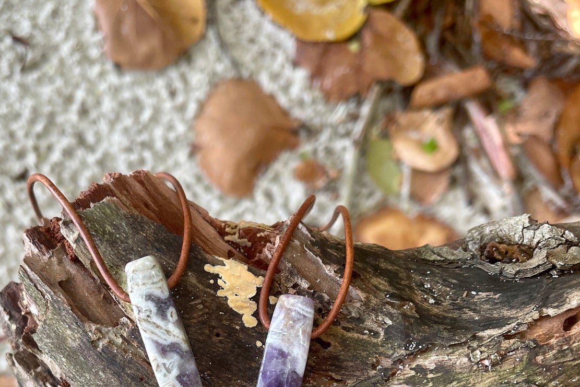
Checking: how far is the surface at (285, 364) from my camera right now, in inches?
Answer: 7.9 inches
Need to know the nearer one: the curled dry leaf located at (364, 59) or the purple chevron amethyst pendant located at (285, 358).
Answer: the purple chevron amethyst pendant
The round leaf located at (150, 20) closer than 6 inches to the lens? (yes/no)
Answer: no
